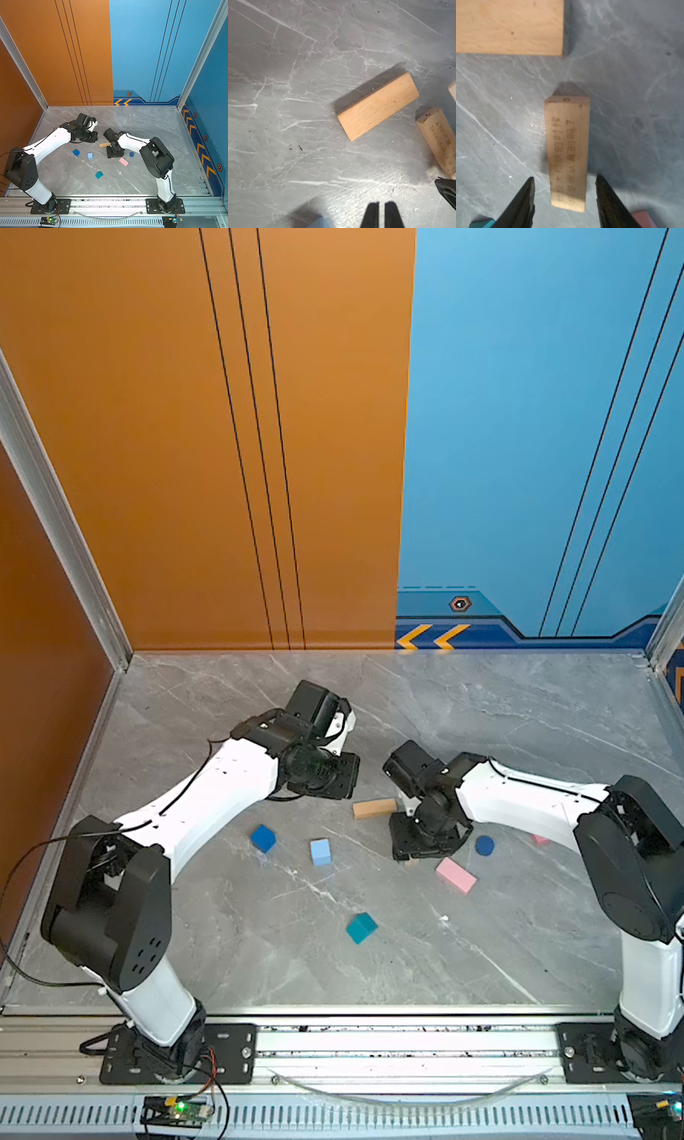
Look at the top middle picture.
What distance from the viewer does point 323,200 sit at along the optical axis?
0.217 m

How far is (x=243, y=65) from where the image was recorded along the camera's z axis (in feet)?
0.643

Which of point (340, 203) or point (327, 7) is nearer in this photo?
point (327, 7)

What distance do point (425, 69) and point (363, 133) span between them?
0.088 meters

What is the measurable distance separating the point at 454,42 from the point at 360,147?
14.0 centimetres

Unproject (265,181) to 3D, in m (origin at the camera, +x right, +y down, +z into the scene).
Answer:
(-0.060, 0.050, 0.209)

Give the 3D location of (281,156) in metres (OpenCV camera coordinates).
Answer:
(-0.048, 0.032, 0.208)

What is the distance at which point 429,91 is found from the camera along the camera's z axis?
21.9 centimetres

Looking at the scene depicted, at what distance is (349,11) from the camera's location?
0.657 ft

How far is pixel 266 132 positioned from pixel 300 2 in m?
0.107

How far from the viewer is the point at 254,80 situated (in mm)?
198

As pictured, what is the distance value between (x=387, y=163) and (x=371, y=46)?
106 mm

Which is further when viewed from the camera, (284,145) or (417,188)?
(417,188)

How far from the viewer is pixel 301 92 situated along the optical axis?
8.02 inches

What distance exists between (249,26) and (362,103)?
108 mm

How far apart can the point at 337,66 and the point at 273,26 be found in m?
0.061

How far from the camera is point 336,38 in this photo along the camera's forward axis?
201mm

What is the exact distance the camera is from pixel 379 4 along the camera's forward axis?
0.202 metres

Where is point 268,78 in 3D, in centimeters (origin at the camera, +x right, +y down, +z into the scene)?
(-5.8, -2.9, 19.9)

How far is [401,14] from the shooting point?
0.675ft

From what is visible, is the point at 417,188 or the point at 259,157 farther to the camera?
the point at 417,188
